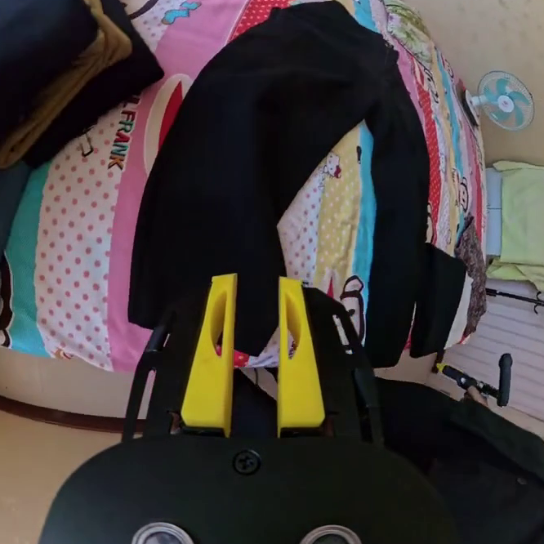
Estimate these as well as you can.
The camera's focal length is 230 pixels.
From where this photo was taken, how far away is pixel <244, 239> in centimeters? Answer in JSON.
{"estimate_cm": 33.0}
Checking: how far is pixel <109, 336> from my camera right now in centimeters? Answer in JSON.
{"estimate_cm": 26.2}
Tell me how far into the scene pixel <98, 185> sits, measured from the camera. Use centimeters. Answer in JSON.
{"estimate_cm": 24.0}
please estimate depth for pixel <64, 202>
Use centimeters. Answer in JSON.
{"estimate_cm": 21.8}
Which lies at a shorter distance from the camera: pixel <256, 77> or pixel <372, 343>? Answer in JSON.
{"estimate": "pixel <256, 77>"}
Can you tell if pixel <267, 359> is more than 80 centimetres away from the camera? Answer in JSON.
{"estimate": false}
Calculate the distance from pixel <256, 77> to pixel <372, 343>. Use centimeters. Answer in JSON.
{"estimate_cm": 58.9}
